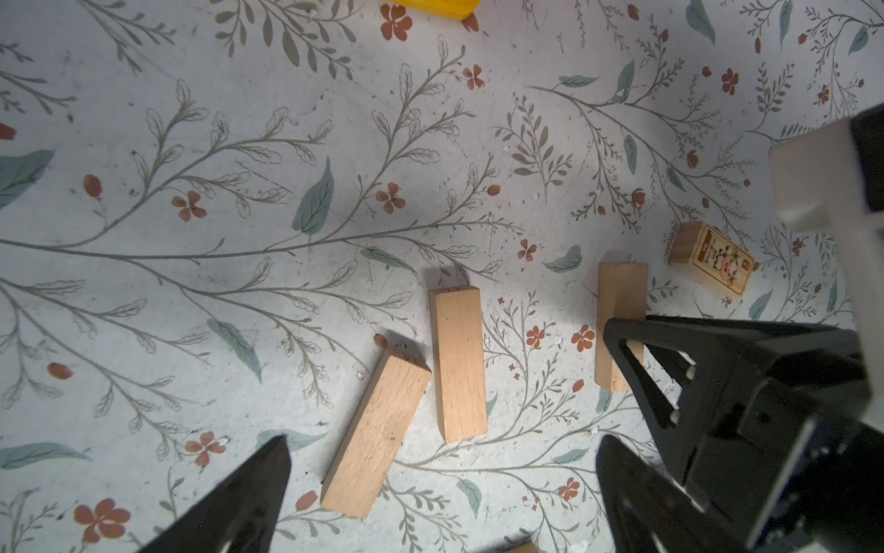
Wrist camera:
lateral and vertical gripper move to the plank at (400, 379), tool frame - left by 1.9 cm, down by 2.4 cm
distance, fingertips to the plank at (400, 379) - 6.4 cm
